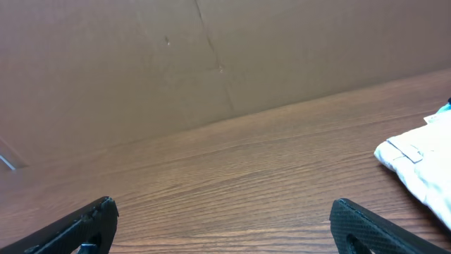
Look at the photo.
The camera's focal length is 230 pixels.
Question: does the cloth near (414,152) fall within 10 centimeters of gripper tips
Answer: no

